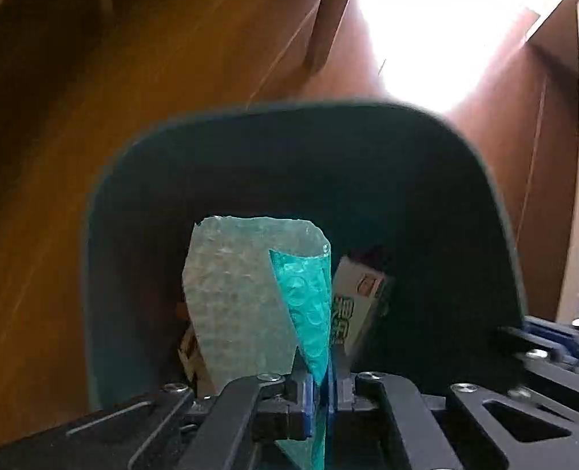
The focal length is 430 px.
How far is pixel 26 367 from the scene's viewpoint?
379 mm

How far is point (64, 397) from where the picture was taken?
14.71 inches

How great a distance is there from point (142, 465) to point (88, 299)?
171 mm

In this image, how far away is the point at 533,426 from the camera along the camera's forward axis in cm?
7.3

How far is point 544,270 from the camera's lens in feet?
1.552

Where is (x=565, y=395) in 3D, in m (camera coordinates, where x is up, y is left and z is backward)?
(-0.060, -0.103, -0.127)

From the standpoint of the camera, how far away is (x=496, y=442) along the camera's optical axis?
0.218 feet

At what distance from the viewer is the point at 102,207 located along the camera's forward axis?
0.230 meters

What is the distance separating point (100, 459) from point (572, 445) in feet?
0.288

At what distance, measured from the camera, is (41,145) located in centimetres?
44.0

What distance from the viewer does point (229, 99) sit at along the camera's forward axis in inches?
18.95

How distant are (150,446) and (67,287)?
399 mm

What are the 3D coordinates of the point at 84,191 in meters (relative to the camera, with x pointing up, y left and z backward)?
(0.050, 0.229, -0.436)

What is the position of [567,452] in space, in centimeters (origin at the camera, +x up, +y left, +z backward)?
(-4.0, -5.1, -5.8)

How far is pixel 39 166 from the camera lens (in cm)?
43.4
